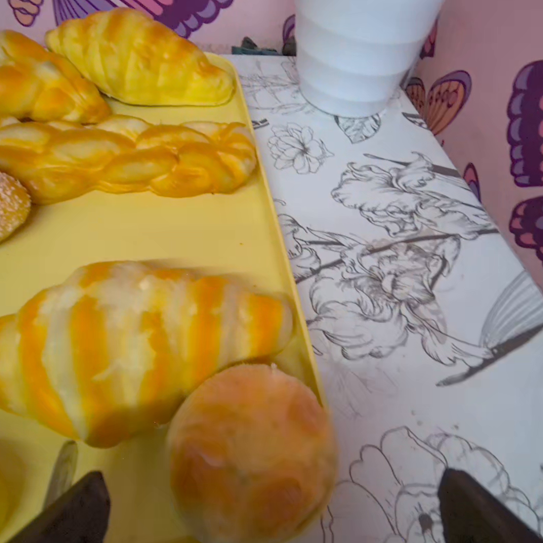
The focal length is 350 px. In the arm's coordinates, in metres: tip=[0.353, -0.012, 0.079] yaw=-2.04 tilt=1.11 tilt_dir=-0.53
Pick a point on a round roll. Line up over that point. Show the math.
Round roll: pixel (251, 458)
Spot straight below the gripper: (267, 509)
Error right in the picture ≈ -0.006 m
Error up in the picture ≈ 0.015 m
Picture right, in the arm's axes = (cos(yaw), sin(yaw)) = (cos(-2.04), sin(-2.04)) = (-0.452, -0.892)
Picture up, in the arm's axes = (-sin(yaw), cos(yaw)) = (0.892, -0.452)
Move = error right × picture right + error up × picture up = -0.006 × (-0.452, -0.892) + 0.015 × (0.892, -0.452) = (0.016, -0.001) m
Target = tip + move = (0.353, -0.012) + (0.016, -0.001) = (0.369, -0.013) m
Length of the move = √(0.016² + (-0.001)²) = 0.016 m
Lined up already (within 0.02 m)? 0.016 < 0.02, so yes
